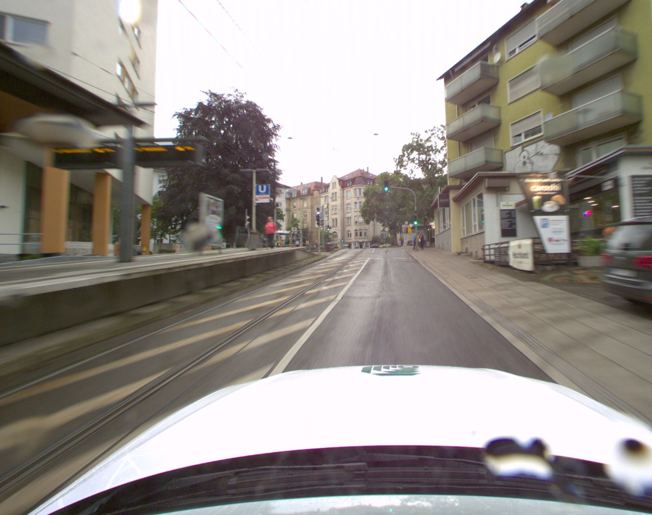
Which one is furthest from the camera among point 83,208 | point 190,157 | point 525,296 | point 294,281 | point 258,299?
point 83,208

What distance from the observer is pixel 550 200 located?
946cm

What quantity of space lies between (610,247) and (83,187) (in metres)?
32.4

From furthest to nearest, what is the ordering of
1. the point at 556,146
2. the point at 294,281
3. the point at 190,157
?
the point at 556,146 → the point at 294,281 → the point at 190,157

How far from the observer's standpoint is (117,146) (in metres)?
10.2

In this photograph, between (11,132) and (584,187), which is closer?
(11,132)

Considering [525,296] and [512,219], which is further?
[512,219]

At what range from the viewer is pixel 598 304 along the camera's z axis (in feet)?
18.6

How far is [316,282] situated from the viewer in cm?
1107

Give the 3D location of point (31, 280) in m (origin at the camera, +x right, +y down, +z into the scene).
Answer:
(-3.63, 0.26, 5.19)

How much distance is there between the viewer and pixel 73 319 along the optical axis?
21.6 ft

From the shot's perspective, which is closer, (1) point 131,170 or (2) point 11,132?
(2) point 11,132

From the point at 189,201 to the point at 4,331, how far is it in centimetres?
3542

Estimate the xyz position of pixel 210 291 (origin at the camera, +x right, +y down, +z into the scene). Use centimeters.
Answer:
(-272, 80, 934)

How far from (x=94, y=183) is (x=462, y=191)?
2312 cm

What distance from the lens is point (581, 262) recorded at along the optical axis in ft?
30.2

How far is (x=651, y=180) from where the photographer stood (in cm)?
936

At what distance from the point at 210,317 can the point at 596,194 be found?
53.7ft

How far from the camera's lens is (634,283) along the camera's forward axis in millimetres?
4864

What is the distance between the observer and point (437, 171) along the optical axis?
3522cm

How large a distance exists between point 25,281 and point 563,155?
66.7 ft

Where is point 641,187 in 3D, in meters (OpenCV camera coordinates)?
(10.01, -2.15, 9.42)

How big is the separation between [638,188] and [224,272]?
44.0 ft
